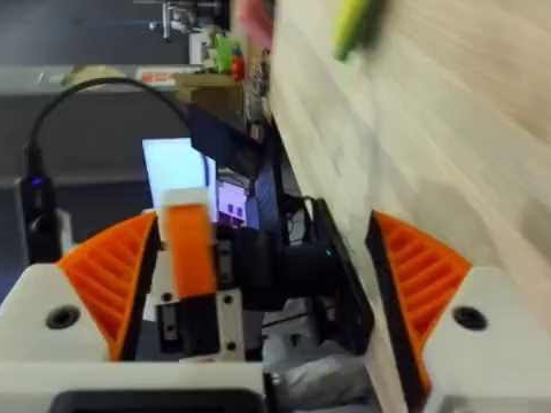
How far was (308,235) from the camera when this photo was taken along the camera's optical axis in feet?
1.931

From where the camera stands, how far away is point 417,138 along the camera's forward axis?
0.310 m

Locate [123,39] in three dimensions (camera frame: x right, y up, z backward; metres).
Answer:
(-1.419, 1.560, -3.834)

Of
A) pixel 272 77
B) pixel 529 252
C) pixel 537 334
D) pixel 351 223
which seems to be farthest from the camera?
pixel 272 77

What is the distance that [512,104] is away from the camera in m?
0.218

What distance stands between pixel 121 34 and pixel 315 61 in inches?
151.65

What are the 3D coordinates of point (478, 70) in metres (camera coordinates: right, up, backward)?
(0.115, 0.078, -0.243)

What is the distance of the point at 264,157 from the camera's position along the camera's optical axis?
3.133 feet

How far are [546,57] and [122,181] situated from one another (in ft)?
9.689

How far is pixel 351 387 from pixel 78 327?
4.657 ft

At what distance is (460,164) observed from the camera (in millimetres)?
262

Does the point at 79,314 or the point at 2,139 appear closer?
the point at 79,314

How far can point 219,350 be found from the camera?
1.039ft

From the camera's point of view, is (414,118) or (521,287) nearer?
(521,287)

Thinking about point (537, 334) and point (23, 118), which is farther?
point (23, 118)

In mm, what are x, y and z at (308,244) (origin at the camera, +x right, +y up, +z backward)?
(36, -43, -474)

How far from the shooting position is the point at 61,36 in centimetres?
367.5

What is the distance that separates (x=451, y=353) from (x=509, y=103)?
164 mm

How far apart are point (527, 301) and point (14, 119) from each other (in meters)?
2.967

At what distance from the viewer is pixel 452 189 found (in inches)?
10.68

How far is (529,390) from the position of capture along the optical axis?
0.097m

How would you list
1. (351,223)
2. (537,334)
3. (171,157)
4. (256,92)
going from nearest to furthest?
(537,334) < (351,223) < (256,92) < (171,157)

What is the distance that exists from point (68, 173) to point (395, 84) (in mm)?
2886
